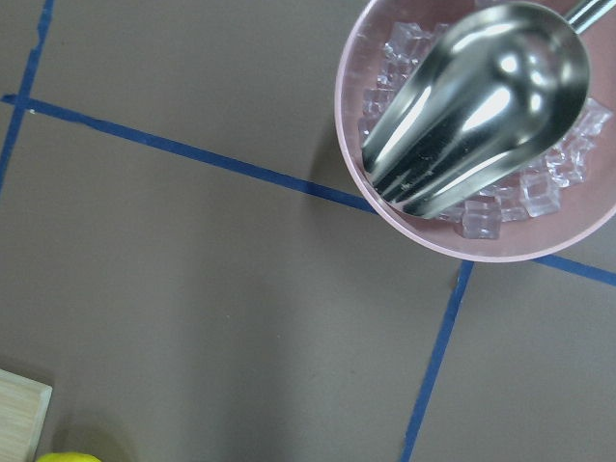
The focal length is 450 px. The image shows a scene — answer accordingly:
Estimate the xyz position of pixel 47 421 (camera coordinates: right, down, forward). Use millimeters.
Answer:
(-229, 169, 393)

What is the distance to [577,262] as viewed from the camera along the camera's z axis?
37.1 cm

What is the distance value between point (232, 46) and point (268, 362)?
0.882ft

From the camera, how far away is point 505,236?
1.047 feet

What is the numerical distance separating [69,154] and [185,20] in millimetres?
151

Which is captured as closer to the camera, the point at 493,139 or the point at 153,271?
the point at 493,139

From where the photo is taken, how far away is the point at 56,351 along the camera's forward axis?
390mm

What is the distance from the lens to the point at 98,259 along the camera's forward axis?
0.385 metres

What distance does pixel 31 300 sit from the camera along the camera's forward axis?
1.275 ft

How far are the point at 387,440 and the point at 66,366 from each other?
0.939 ft

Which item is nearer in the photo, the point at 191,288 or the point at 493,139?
the point at 493,139

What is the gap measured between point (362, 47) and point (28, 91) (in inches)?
11.33

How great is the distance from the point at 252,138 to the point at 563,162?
0.239 meters

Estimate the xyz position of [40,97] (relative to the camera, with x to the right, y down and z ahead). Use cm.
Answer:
(-22.9, -11.4, 38.1)

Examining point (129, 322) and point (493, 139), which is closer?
point (493, 139)

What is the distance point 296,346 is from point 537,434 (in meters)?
0.218

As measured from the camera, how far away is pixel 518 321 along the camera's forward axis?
0.375 metres

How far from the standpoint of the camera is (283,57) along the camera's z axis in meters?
0.371

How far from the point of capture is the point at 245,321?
383 millimetres

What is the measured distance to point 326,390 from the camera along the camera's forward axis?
383mm

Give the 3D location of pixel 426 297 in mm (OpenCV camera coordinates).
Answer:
(100, 56, 377)
